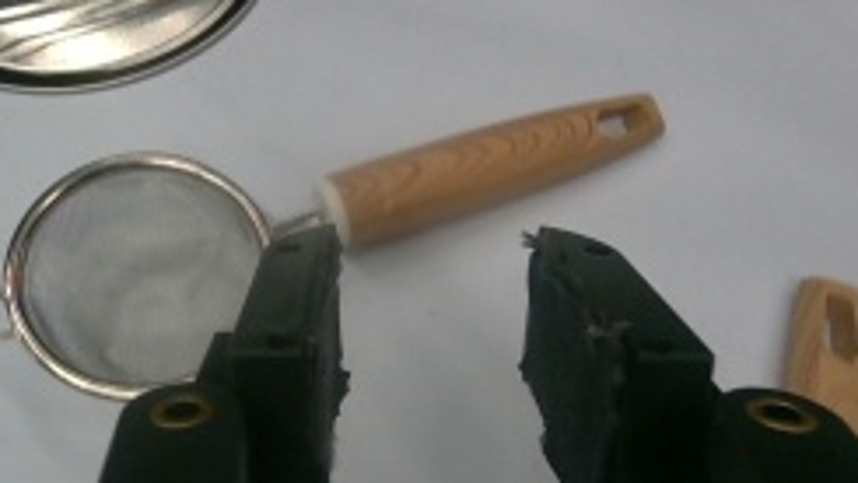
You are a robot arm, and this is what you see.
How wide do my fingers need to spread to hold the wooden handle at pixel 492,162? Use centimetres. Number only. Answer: 2.1
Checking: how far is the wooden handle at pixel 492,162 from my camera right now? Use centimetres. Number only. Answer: 22.8
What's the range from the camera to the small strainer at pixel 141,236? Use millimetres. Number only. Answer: 236
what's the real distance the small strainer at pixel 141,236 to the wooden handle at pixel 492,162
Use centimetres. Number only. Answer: 11.0
